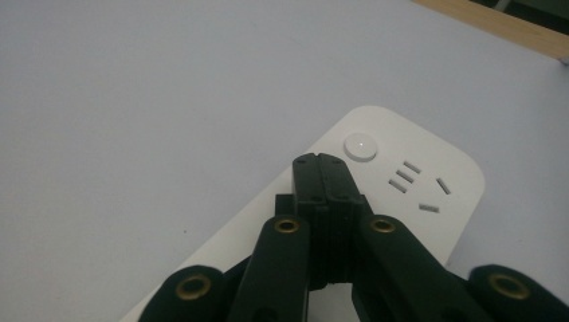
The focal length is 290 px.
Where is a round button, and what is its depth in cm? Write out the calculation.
Pixel: (360, 146)
Edge pixels: (344, 147), (376, 147)
Span in the image = 376 - 344 = 32 px
True span ≈ 1.5 cm
Distance = focal length × true span / span in the image = 290 × 1.5 / 32 = 13.6 cm
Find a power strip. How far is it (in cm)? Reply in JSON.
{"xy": [419, 179], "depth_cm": 12.5}
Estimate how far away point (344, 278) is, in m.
0.079
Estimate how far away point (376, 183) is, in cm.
12.4
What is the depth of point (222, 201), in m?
0.148
